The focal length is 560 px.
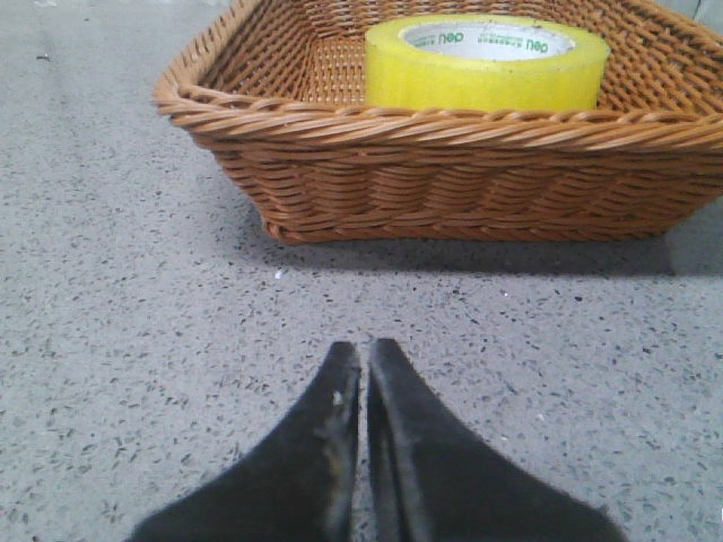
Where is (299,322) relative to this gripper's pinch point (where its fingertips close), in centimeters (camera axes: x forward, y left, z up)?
(8.4, 2.2, 0.6)

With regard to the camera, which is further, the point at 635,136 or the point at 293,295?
the point at 293,295

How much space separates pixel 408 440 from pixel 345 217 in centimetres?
15.5

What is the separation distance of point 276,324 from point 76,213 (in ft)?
0.404

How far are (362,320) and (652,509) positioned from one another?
0.336ft

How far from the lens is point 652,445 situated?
6.31 inches

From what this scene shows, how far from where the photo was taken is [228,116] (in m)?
0.173

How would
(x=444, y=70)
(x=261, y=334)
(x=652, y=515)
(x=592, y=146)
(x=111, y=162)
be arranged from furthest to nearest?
(x=111, y=162) > (x=444, y=70) > (x=261, y=334) > (x=592, y=146) > (x=652, y=515)

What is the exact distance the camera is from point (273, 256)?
0.232 m

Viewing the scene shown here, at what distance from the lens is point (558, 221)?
0.226 metres

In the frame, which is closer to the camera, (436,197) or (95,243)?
(436,197)

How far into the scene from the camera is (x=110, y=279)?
21.8 centimetres

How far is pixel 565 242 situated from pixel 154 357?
171 mm

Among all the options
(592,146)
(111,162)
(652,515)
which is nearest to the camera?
(652,515)

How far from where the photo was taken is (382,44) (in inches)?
9.82

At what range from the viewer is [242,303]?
208 mm

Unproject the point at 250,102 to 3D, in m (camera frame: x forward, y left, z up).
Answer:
(0.178, 0.036, 0.047)

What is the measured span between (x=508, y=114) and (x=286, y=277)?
103 mm

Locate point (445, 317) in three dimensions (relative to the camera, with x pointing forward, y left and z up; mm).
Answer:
(202, -30, -25)

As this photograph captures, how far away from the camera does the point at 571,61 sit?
0.764 feet

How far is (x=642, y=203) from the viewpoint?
0.212 meters

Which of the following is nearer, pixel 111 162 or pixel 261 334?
pixel 261 334

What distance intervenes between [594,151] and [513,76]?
0.063 meters

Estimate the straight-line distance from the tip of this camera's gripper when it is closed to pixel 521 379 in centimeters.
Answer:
8.2

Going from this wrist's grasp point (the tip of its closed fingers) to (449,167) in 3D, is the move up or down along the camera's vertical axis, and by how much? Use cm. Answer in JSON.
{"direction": "up", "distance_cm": 6.1}

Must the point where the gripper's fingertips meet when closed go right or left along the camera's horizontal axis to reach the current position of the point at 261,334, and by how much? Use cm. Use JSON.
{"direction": "left", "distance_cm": 3.5}

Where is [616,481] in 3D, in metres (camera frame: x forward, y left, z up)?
(0.151, -0.068, -0.063)
